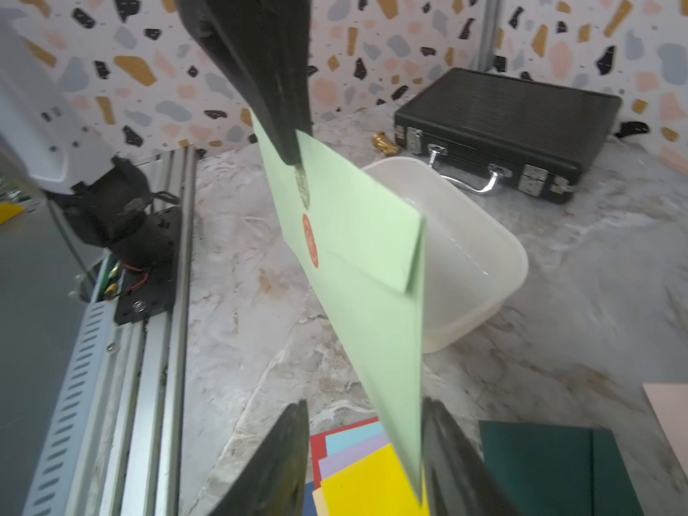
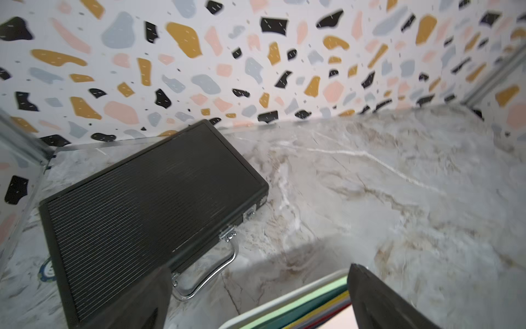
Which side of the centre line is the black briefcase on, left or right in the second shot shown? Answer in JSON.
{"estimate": "left"}
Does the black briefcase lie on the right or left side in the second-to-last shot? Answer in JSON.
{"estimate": "right"}
